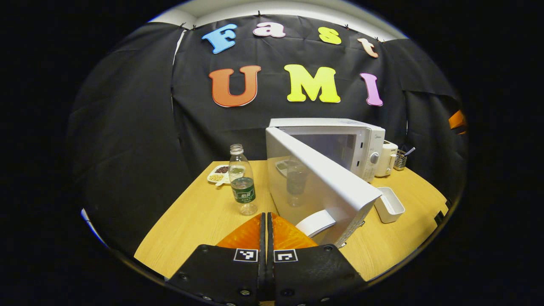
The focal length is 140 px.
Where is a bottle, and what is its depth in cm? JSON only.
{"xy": [240, 173], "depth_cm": 29.2}
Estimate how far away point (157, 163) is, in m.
0.536
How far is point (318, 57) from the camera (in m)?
0.604
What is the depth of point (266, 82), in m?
0.660
